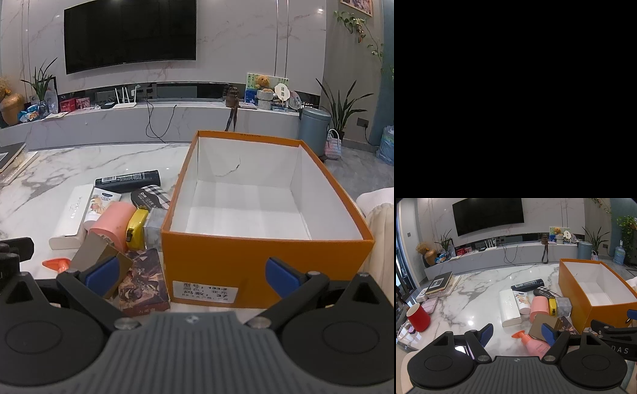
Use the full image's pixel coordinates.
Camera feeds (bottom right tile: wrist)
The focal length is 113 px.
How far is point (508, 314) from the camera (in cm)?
32.8
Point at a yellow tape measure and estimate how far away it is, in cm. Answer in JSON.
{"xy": [552, 306], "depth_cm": 30.0}
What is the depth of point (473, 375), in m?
0.04
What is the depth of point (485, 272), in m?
0.68
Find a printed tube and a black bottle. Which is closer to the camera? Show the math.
Printed tube: pixel (522, 301), depth ≈ 36.0 cm
Black bottle: pixel (527, 285), depth ≈ 44.6 cm
Compare the depths: 36.0 < 44.6
Closer to the camera: printed tube
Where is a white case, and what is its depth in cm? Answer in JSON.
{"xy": [509, 308], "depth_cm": 34.9}
